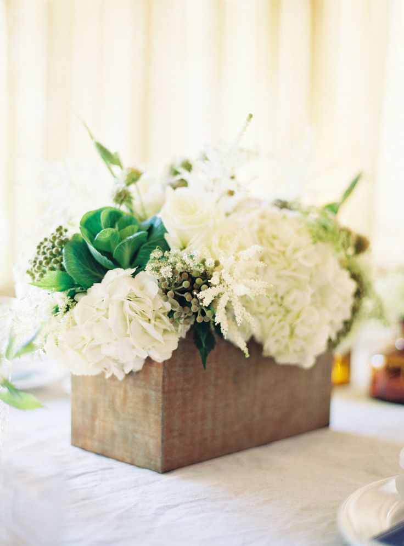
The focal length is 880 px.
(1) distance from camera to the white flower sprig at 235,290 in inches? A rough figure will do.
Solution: Approximately 34 in.
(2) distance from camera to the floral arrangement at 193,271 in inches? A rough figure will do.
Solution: Approximately 34 in.
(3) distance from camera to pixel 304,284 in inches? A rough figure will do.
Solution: Approximately 39 in.
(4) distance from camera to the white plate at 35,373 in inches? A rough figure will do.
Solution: Approximately 48 in.
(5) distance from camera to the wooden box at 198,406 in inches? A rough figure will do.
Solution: Approximately 37 in.
